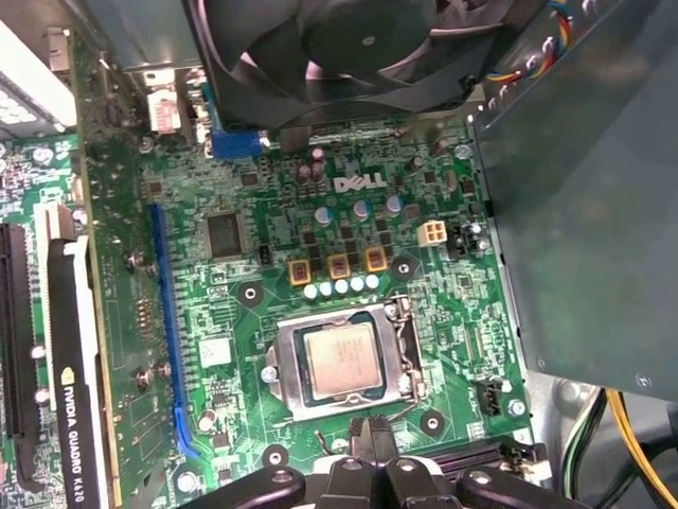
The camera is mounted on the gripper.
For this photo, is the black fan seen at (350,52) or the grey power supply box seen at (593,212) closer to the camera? The black fan
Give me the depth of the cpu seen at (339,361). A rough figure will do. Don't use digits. Eight inches
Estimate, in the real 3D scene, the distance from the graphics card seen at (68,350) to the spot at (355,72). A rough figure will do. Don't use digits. Five inches
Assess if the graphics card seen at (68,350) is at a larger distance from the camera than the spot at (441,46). No
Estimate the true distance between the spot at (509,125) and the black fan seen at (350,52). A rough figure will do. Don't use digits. Four inches
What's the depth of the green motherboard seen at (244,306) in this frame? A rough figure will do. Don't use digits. Eight inches
